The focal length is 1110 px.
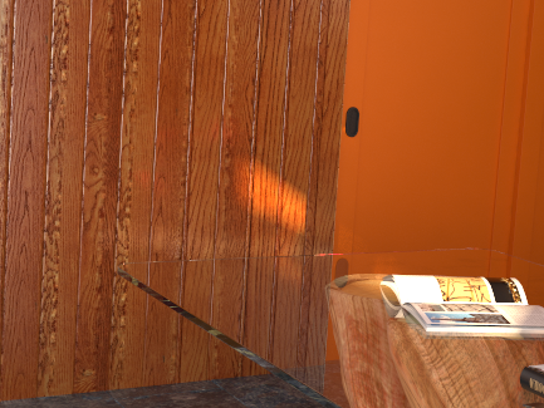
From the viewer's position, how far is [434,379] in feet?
6.35

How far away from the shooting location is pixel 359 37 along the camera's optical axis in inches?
160

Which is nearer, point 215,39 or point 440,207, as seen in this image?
point 215,39

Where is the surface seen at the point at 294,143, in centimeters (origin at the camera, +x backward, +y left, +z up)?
(-396, -8, 21)

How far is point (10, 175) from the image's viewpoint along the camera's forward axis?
11.6ft

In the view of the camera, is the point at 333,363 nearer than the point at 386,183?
Yes

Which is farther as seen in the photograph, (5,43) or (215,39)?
(215,39)

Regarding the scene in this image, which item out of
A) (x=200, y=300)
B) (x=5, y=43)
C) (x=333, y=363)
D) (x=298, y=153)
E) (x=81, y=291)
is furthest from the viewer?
(x=298, y=153)

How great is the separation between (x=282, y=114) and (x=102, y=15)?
0.73 metres

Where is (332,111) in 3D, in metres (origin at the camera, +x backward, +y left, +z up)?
(-4.01, -0.22, 0.34)

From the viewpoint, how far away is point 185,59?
12.2 feet

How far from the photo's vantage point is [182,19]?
3.70 meters

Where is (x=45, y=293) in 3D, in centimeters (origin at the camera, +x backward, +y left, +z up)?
(-365, 72, -28)

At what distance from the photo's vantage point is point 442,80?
427cm

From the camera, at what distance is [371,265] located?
2.91 metres

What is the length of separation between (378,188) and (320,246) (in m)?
0.34

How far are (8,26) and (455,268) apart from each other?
61.5 inches

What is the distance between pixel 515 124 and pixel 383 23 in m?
0.75

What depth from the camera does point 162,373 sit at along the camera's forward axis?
3875mm

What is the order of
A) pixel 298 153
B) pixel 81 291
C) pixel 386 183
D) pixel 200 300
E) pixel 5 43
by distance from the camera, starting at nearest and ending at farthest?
pixel 200 300 < pixel 5 43 < pixel 81 291 < pixel 298 153 < pixel 386 183

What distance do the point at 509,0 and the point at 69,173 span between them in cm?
189

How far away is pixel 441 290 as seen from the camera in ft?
8.25

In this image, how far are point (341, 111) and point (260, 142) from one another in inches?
13.3
